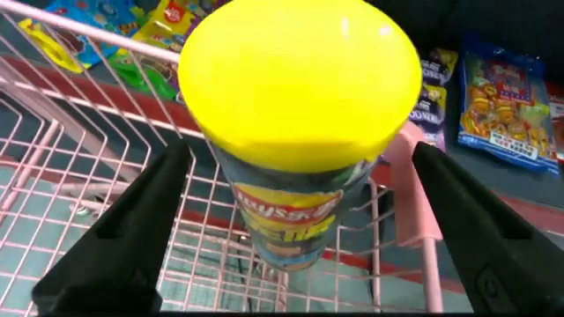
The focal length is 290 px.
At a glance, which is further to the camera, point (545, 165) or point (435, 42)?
point (435, 42)

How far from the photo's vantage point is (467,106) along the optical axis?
44.9 cm

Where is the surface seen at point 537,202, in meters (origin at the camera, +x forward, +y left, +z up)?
(0.424, -0.378, -0.060)

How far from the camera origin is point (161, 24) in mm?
450

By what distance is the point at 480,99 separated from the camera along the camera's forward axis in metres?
0.456

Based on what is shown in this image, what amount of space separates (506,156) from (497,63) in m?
0.181

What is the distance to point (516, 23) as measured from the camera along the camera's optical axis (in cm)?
48.5

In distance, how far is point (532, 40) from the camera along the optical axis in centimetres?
50.5

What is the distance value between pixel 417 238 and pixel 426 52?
0.477m

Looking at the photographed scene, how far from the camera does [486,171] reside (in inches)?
17.04

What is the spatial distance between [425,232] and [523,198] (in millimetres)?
385

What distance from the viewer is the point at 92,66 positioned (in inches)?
16.54

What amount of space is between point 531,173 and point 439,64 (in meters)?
0.225

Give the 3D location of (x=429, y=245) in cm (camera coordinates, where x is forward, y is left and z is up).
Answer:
(15.5, -8.0, -4.5)

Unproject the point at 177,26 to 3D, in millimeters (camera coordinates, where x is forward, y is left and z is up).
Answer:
(452, 166, 215)

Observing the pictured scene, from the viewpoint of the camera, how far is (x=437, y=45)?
0.536 meters

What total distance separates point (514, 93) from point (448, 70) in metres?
0.108

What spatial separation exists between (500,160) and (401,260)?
1.393 feet

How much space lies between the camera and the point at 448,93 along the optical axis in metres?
0.480
